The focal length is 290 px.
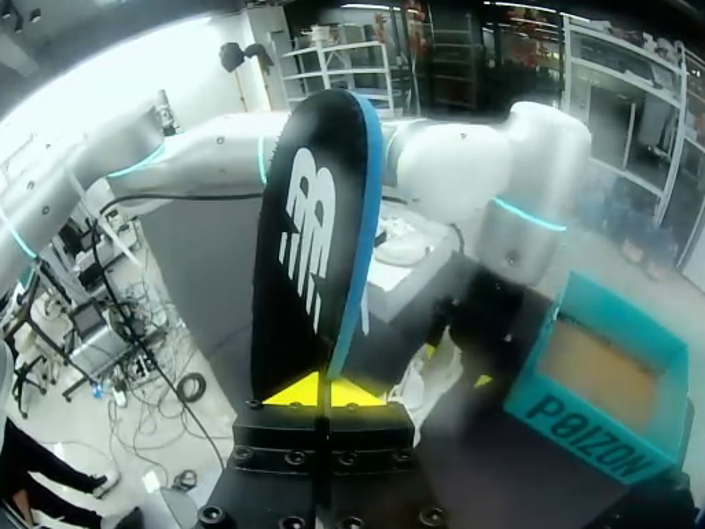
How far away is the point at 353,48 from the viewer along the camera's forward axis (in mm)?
3606

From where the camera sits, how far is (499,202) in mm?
263

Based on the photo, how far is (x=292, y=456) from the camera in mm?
67

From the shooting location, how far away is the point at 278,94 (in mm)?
4416

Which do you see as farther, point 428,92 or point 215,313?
point 428,92

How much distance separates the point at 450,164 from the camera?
0.26 meters

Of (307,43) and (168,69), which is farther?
(307,43)

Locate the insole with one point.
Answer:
(309, 245)

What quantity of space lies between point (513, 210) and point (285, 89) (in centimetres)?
538.5

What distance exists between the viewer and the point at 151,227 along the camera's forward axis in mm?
1223

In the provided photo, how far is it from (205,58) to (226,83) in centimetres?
58.9

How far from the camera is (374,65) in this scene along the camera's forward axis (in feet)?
11.89

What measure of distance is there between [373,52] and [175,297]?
170.49 inches

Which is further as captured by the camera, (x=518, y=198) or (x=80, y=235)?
(x=80, y=235)

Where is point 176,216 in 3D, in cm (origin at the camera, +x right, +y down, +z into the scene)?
(-87.7, -24.7, 125.3)

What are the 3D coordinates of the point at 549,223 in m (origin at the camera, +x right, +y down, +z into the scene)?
(0.198, -0.041, 0.240)

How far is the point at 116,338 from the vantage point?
4.547 feet

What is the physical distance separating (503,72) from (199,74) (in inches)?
186.37
